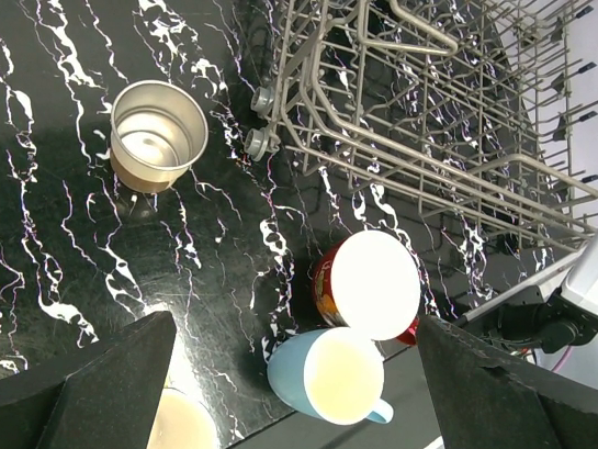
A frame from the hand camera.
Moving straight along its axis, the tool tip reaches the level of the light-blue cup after ten centimetres.
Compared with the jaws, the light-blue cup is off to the right.
